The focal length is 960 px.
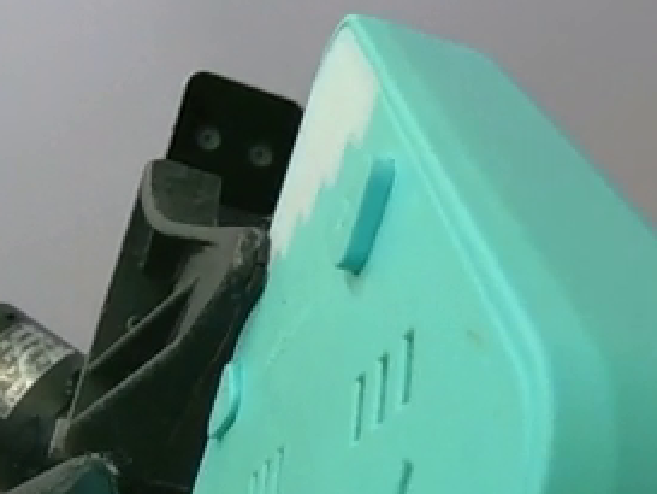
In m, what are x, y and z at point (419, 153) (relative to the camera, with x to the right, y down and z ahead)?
(0.011, -0.011, 0.111)

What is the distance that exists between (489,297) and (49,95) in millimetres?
709

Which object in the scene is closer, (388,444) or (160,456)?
(388,444)

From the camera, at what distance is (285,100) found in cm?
33.0

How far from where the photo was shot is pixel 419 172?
4.23 inches

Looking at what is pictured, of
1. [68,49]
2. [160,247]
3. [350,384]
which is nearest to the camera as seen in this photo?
[350,384]

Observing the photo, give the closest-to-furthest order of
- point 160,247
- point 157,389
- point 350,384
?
1. point 350,384
2. point 157,389
3. point 160,247

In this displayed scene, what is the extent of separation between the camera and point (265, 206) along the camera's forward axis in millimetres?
334

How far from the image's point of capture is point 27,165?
0.75 meters

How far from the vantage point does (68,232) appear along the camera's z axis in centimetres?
76.3

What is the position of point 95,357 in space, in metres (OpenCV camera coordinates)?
(-0.061, 0.029, 0.251)

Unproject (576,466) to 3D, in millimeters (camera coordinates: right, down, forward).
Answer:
(17, 15, 64)

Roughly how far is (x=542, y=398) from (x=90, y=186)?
2.363 ft

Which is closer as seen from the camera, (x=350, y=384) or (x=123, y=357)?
(x=350, y=384)

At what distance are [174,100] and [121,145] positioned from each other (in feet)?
0.18

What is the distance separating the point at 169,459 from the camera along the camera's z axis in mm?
224

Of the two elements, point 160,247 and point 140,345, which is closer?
point 140,345

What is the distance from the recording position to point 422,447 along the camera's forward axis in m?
0.08

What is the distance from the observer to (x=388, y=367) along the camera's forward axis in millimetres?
98

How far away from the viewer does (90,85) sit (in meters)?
0.74

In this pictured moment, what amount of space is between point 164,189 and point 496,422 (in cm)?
21.4

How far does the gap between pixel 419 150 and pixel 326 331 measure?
0.096ft

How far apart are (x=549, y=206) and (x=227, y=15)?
0.67 m
